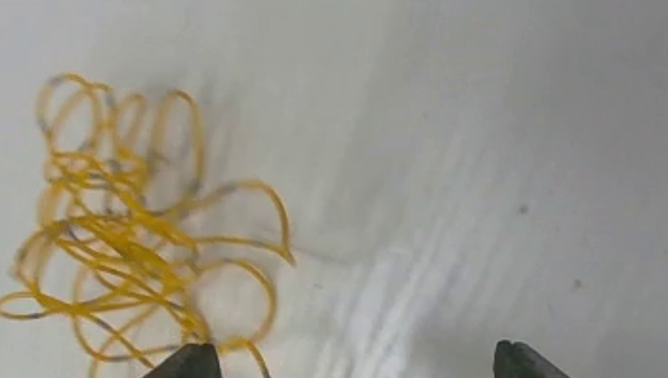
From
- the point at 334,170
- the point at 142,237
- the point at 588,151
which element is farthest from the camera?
the point at 142,237

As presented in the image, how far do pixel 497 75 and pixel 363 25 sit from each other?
0.037 meters

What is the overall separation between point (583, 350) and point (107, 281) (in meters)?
0.130

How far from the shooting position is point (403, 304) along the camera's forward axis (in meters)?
0.196

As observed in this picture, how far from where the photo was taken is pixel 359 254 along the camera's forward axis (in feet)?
0.662

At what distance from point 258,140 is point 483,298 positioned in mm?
72

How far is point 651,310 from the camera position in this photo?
17.3cm

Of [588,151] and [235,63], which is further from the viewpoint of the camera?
[235,63]

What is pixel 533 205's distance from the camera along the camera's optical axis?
0.186 meters

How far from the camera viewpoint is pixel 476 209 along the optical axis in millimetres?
191

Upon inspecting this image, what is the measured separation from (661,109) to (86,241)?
155mm

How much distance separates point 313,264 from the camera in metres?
0.207

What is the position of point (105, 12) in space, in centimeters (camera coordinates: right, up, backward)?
(-6.5, 5.0, -24.2)

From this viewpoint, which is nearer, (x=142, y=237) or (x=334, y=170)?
(x=334, y=170)

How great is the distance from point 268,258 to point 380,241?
3.1 centimetres

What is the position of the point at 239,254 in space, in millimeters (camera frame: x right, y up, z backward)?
(-25, -17, -216)

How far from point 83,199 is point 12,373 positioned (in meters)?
0.057

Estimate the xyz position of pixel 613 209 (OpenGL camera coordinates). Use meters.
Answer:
(0.061, -0.005, -0.179)

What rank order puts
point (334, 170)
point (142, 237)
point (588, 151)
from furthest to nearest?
1. point (142, 237)
2. point (334, 170)
3. point (588, 151)

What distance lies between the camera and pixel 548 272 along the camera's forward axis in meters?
0.183

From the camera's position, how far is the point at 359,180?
20.4 centimetres

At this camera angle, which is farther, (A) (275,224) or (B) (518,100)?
(A) (275,224)

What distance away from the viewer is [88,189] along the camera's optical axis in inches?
9.33
